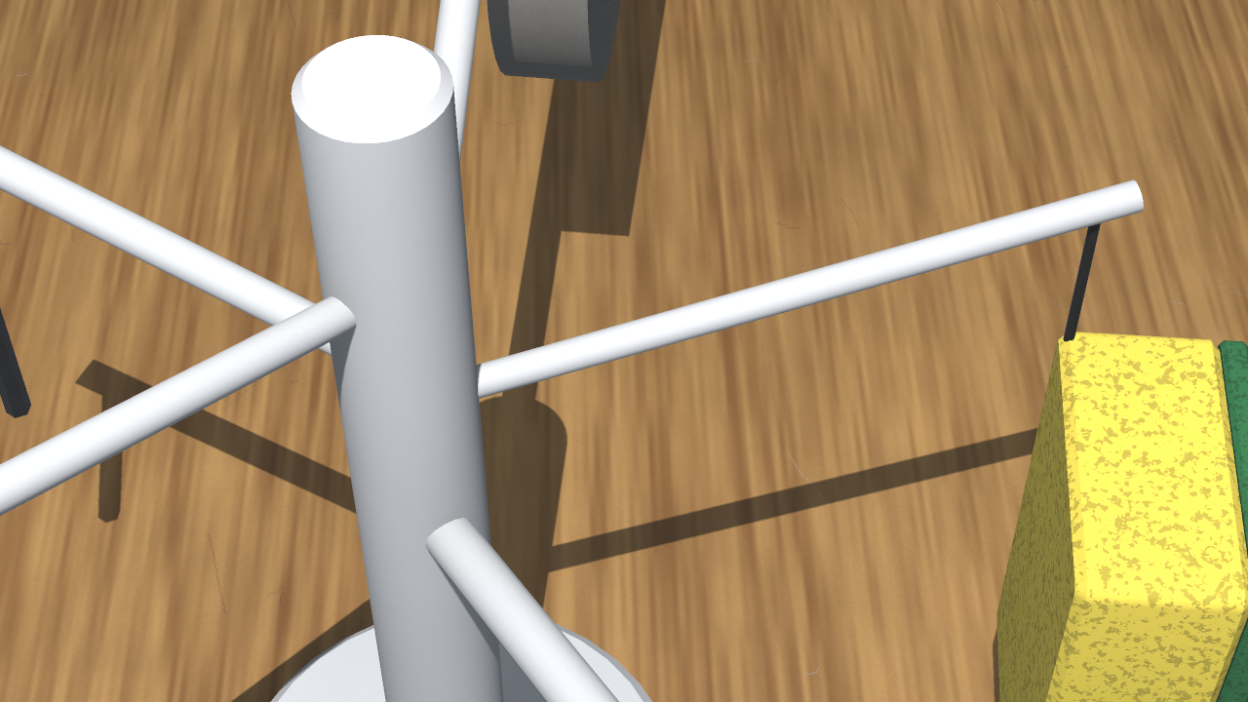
Q: Relative to the camera, is the spot at column 506, row 39 farther off than the spot at column 937, row 488? Write 1 for yes and 0 for no.
A: 0
Q: Distance of the spot at column 1133, row 683 from the lens in centimetres? Tell me briefly.
A: The camera is 43.6 centimetres from the spot at column 1133, row 683.
Q: What depth does the camera see the spot at column 1166, row 505 at in centimetres? Tell me briefly.
A: Its depth is about 42.8 centimetres.
Q: Depth of the spot at column 452, row 666 from the viewer in centimetres? Tell me briefly.
A: The spot at column 452, row 666 sits about 47.3 centimetres away.
